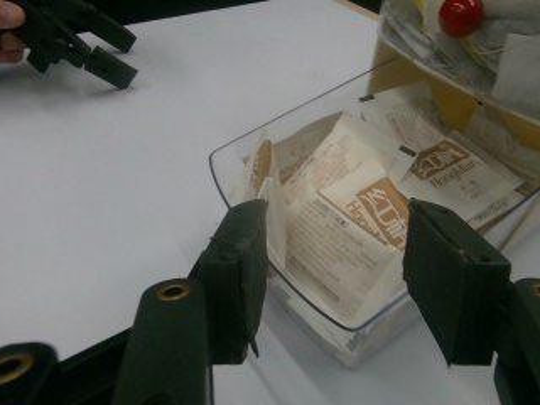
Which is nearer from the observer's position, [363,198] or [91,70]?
[363,198]

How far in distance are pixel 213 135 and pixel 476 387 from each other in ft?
0.825

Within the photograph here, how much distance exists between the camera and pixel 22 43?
31.6 cm

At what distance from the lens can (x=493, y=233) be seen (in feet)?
0.549

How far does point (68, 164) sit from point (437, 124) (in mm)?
262

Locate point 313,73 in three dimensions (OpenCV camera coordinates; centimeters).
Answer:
(4.7, -13.9, 39.2)

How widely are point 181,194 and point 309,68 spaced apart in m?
0.224

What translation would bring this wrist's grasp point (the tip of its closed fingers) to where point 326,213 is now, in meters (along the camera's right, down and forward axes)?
(0.007, -0.001, 0.057)

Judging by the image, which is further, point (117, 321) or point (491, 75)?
point (117, 321)

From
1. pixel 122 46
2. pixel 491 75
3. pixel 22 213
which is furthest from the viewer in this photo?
pixel 122 46

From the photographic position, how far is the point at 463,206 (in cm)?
17.7

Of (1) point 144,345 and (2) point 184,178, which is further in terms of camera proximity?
(2) point 184,178

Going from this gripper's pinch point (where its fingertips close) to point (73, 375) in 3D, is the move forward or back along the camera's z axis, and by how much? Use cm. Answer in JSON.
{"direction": "back", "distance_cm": 4.8}

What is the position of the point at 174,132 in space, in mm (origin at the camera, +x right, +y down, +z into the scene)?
(-79, -59, 315)

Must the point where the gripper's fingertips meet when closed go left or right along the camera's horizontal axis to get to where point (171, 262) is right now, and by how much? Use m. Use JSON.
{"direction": "left", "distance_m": 0.077}

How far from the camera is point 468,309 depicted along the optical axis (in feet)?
0.226

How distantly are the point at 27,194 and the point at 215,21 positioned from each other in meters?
0.330

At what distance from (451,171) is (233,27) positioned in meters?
0.374

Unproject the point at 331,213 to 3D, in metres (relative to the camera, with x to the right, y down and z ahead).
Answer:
(0.029, 0.005, 0.167)

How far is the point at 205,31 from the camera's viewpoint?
1.502 ft

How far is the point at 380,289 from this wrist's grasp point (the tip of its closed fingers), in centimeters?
5.8

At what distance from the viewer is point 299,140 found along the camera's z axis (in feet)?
0.693

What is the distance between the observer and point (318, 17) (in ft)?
1.651

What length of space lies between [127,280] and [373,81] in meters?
0.190

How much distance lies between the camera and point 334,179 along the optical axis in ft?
0.622

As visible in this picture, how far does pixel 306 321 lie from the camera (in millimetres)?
169

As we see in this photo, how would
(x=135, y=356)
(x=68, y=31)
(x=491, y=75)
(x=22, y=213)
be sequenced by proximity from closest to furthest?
(x=135, y=356), (x=491, y=75), (x=22, y=213), (x=68, y=31)
